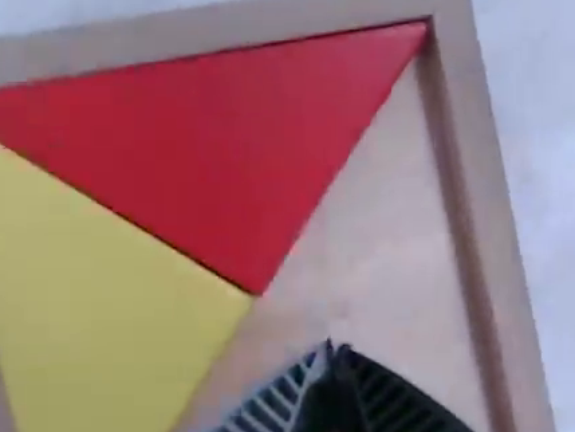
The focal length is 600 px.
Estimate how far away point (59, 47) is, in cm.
11.4
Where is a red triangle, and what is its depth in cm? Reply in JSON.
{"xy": [211, 149], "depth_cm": 11.9}
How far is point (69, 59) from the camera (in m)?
0.11
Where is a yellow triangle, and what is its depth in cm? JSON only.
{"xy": [90, 337], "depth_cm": 11.4}
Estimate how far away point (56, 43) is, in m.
0.11
